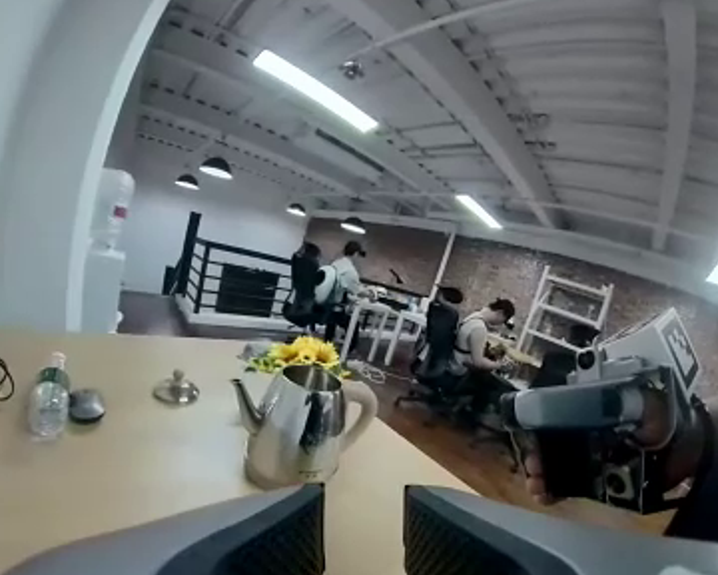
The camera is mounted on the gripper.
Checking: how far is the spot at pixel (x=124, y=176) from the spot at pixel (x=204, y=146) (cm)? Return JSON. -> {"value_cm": 440.7}
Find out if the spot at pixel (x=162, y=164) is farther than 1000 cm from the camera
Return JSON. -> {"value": false}
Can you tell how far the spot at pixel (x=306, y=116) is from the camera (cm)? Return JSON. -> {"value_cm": 341.7}
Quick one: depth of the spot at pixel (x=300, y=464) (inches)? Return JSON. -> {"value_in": 14.8}
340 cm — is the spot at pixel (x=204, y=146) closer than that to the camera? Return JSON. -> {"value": false}
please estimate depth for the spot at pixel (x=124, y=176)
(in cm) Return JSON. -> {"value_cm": 145.8}
